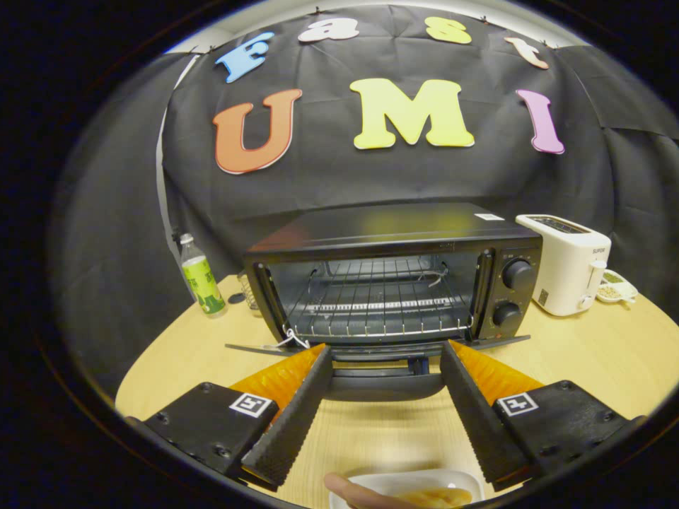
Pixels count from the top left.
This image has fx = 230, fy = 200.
1. In the actual world, pixel (x=381, y=168) is how far from pixel (x=322, y=223)?
A. 23 inches B. 14 inches
B. 14 inches
2. How far away from the viewer does pixel (x=381, y=168) sit?
A. 22 inches B. 14 inches
A. 22 inches
3. Verify: pixel (x=389, y=278) has smaller depth from the camera than pixel (x=355, y=346).
A. No B. Yes
A. No
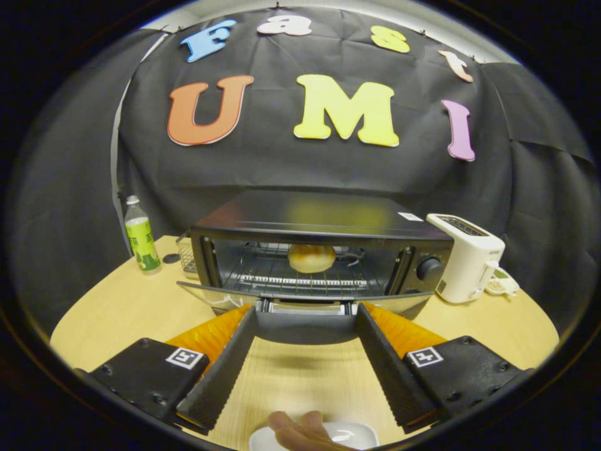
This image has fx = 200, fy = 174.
4. In the actual world, pixel (x=244, y=235) is how far from pixel (x=450, y=181)?
A. 30 inches B. 58 inches
A. 30 inches
5. How far away from the viewer does pixel (x=395, y=117) sit?
A. 22 inches B. 5 inches C. 11 inches D. 3 inches
A. 22 inches
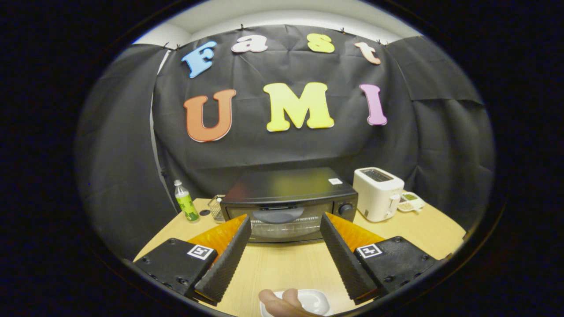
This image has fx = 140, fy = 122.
6. In the actual world, pixel (x=323, y=177) is how far from pixel (x=198, y=181)?
A. 9 inches B. 25 inches C. 15 inches
B. 25 inches
7. How far away from the viewer does pixel (x=319, y=269) sit?
A. 16 inches B. 10 inches
B. 10 inches
